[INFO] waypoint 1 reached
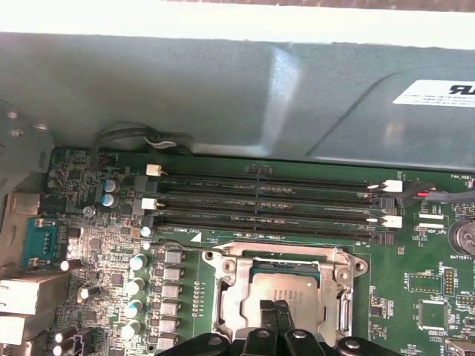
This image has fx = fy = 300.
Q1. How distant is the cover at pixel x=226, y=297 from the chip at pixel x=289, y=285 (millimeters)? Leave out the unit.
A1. 38

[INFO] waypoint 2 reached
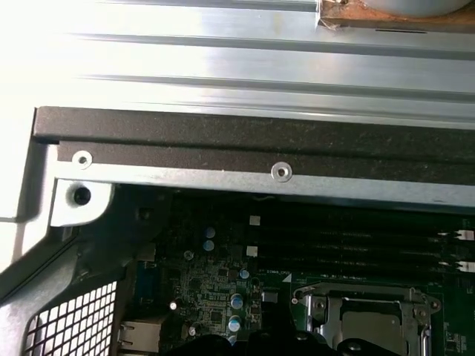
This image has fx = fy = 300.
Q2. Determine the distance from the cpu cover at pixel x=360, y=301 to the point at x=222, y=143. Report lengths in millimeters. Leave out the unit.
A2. 180

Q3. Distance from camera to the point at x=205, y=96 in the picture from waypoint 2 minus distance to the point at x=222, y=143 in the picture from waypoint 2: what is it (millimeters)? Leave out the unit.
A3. 182

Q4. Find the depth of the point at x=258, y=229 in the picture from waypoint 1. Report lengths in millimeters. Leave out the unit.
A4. 181

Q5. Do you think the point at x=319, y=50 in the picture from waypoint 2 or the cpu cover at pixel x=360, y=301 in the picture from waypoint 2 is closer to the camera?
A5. cpu cover at pixel x=360, y=301 in the picture from waypoint 2

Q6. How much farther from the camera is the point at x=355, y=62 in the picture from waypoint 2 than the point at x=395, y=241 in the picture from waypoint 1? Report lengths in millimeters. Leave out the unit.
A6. 79

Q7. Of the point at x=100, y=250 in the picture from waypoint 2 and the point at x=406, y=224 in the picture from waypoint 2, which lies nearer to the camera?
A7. point at x=100, y=250 in the picture from waypoint 2

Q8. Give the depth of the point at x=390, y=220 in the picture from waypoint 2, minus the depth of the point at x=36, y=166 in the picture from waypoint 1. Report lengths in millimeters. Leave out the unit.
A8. 60

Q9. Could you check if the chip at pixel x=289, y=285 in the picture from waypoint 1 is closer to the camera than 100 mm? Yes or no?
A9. no

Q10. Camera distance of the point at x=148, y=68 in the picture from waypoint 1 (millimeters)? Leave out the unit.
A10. 93

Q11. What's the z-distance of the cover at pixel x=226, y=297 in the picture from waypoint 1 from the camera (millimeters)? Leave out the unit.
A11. 174

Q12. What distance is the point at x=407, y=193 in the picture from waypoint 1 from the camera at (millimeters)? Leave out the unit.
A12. 162

